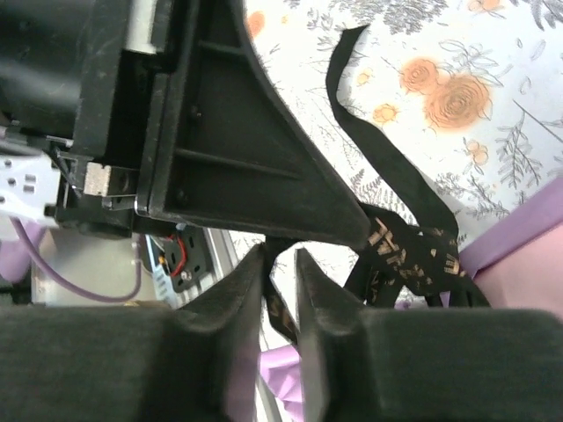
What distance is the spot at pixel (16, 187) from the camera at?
12.3 in

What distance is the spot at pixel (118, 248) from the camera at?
21.9 in

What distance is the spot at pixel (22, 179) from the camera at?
12.4 in

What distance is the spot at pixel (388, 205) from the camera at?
11.1 in

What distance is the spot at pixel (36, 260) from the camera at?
13.5 in

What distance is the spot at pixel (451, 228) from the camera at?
9.6 in

